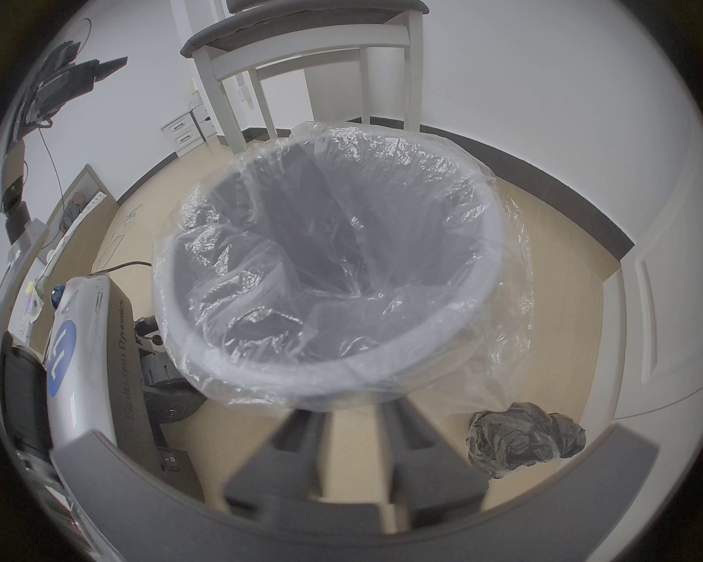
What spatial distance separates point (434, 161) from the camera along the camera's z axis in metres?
0.12

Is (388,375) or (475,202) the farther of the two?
(475,202)

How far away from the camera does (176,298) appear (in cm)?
7.7

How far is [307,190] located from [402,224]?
0.352 feet

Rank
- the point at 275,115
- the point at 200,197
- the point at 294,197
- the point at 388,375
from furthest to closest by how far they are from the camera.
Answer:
the point at 275,115 > the point at 294,197 > the point at 200,197 > the point at 388,375

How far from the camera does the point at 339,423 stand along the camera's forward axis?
23.0cm

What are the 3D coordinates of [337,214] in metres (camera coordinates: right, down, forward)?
(-0.015, -0.075, 0.206)

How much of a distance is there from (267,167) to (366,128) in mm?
106

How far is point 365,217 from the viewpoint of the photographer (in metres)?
0.20

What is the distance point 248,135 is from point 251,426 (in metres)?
1.55

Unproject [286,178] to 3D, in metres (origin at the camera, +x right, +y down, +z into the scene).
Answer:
(-0.069, -0.110, 0.181)

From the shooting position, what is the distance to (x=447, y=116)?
19.42 inches

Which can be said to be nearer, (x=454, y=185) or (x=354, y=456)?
(x=454, y=185)

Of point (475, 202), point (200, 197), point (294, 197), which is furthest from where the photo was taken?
point (294, 197)

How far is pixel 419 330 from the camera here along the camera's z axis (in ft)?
0.20

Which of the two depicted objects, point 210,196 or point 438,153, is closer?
point 438,153

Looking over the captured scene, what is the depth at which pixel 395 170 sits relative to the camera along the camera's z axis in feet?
0.47

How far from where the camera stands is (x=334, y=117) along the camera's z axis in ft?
2.06

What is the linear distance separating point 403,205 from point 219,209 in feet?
0.53

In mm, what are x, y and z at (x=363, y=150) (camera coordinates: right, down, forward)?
(11, -117, 148)

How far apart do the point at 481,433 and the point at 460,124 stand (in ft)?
2.69

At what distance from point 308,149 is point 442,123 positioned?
676mm

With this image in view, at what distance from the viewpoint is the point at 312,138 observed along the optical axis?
0.545 ft
